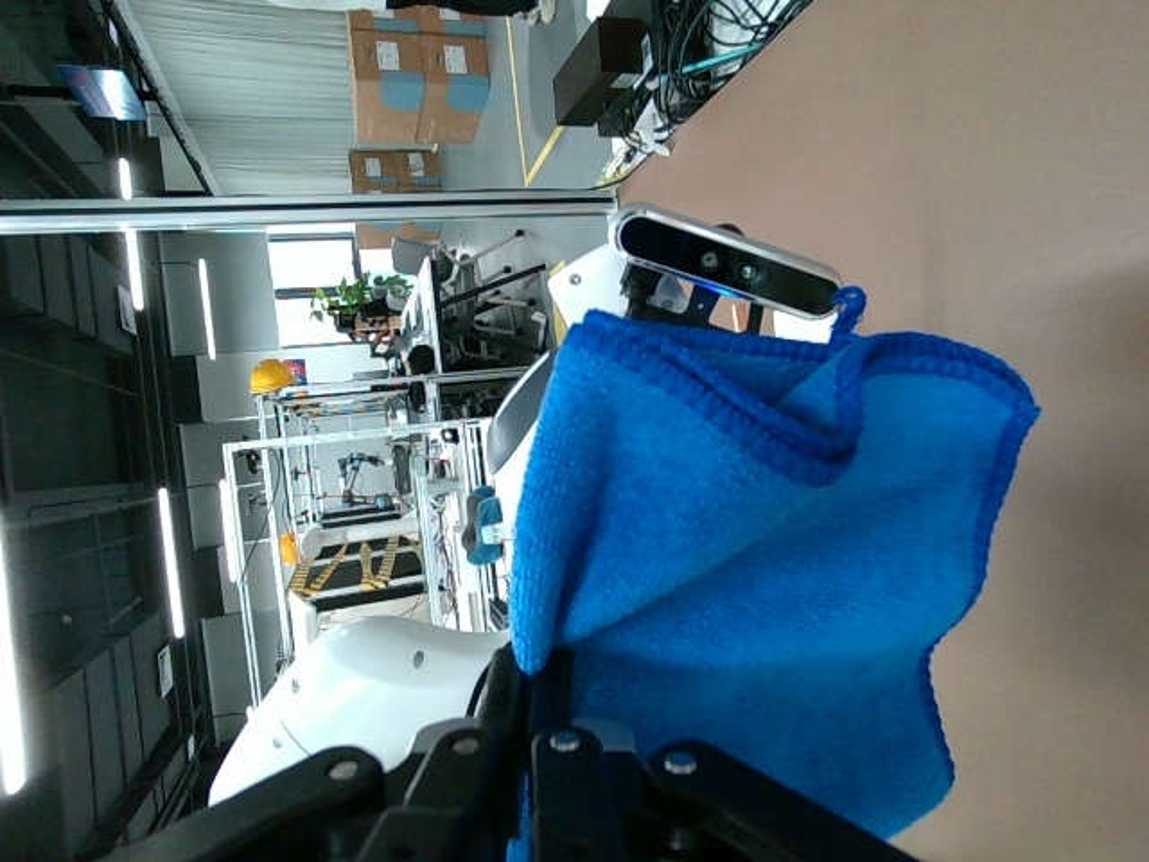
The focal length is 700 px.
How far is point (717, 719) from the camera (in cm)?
15.2
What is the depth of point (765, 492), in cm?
13.7
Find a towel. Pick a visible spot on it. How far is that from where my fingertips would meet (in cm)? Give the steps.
Where the fingertips would meet: at (533, 686), depth ≈ 16.4 cm
Towel: at (756, 516), depth ≈ 13.9 cm
Ahead = object depth − fingertip depth = 13.9 − 16.4 = -2.5 cm
Right of the fingertips ≈ 4.6 cm
Down from the fingertips ≈ -4.3 cm
Straight-line distance = √(ahead² + right² + down²) = √((-2.5)² + 4.6² + (-4.3)²) = 6.8 cm
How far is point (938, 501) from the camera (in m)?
0.15
